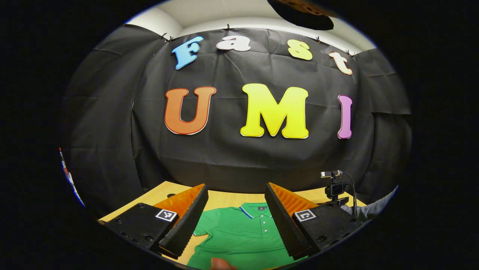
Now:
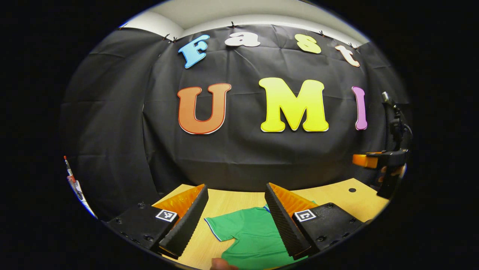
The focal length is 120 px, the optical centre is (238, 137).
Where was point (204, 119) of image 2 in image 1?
[188, 120]
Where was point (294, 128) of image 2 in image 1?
[273, 134]
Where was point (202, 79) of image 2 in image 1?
[190, 81]
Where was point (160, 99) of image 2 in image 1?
[149, 99]
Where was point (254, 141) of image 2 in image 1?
[233, 145]
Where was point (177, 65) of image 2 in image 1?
[169, 65]
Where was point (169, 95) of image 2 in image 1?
[158, 95]
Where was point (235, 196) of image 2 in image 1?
[214, 195]
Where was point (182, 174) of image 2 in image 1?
[165, 171]
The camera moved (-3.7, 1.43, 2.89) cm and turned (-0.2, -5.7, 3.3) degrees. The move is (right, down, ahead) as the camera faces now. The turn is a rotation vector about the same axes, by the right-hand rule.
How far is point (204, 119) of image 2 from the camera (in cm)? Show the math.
In image 1: (188, 120)
Lens distortion: small
With the camera's turn undone = (188, 120) rotated by (0.2, 5.7, -3.3) degrees = (201, 123)
Shift in y = 123 − 119 = 4 px, too small to triangulate
Depth by eye ≈ 55.6 cm
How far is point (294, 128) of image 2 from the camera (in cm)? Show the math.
In image 1: (273, 134)
Lens distortion: small
With the camera's turn undone = (273, 134) rotated by (0.2, 5.7, -3.3) degrees = (286, 131)
Shift in x = 286 − 294 = -8 px, too small to triangulate
Depth by eye ≈ 47.4 cm
